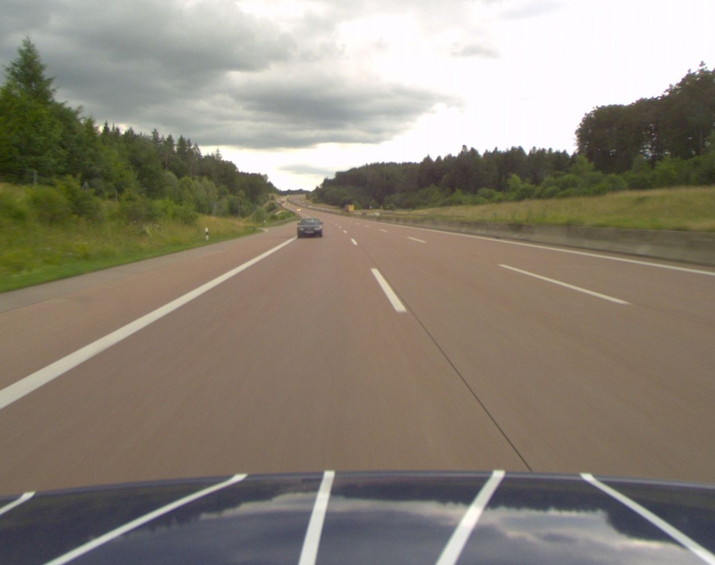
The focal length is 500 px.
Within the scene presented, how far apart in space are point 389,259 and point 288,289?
281 inches

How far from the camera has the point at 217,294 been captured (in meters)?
10.7

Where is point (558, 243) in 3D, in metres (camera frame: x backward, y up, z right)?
(-21.30, 1.70, 8.28)

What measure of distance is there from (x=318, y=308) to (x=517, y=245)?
16026 mm

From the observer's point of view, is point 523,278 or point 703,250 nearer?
point 523,278

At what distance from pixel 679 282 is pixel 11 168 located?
36371 millimetres

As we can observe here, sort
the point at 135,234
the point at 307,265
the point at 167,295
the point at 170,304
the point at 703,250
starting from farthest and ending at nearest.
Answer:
the point at 135,234 → the point at 307,265 → the point at 703,250 → the point at 167,295 → the point at 170,304

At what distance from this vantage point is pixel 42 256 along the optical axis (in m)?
17.4

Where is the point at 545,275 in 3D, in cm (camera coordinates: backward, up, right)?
(-1280, 25, 464)

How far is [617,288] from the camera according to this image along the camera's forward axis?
1050 centimetres

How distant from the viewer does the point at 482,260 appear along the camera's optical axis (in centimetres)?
1669

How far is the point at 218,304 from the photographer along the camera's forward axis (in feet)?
31.6

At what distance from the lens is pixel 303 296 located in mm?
10274

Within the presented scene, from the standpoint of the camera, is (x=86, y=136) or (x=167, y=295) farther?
(x=86, y=136)

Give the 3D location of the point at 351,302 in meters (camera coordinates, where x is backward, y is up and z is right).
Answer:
(-9.52, -0.33, -0.14)

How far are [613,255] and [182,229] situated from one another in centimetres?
2892

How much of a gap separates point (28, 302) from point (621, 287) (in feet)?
40.5

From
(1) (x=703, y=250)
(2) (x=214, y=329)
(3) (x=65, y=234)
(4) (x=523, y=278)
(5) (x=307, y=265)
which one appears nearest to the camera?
(2) (x=214, y=329)

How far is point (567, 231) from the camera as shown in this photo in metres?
20.7

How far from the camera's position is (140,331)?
742cm

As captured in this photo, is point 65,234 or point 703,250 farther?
point 65,234

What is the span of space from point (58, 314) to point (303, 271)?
6.89m

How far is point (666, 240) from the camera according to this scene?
14626 millimetres
